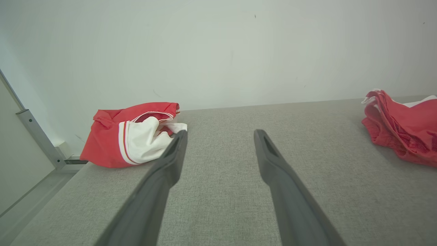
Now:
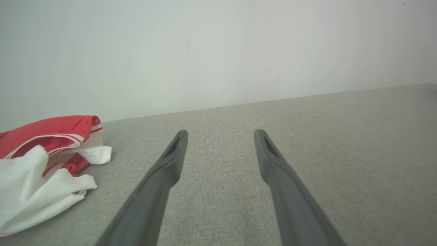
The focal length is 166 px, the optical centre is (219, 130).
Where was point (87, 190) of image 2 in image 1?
hidden
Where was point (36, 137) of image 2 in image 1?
[148, 112]
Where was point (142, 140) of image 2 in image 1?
[204, 123]
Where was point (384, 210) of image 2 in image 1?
[369, 167]
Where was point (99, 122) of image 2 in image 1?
[178, 108]
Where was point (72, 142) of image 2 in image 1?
[168, 117]
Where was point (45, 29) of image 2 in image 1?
[130, 42]
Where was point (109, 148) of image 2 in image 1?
[185, 124]
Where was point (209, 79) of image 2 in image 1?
[247, 84]
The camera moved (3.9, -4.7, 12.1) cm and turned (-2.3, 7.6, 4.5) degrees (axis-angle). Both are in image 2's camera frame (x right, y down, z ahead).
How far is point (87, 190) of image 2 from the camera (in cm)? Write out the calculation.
In image 1: hidden, so can't triangulate
Depth by eye ~ 20.3 cm
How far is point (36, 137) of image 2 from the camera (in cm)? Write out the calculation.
In image 1: (148, 112)
Lens distortion: too large to triangulate
Depth by eye ~ 20.1 cm
